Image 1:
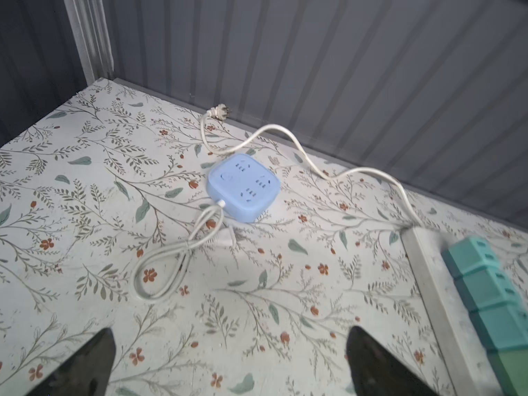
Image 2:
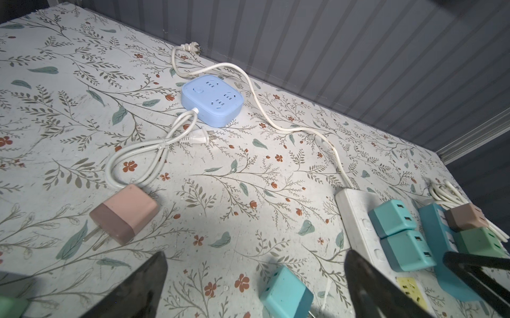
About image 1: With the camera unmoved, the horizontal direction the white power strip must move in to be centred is left.
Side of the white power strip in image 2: right.
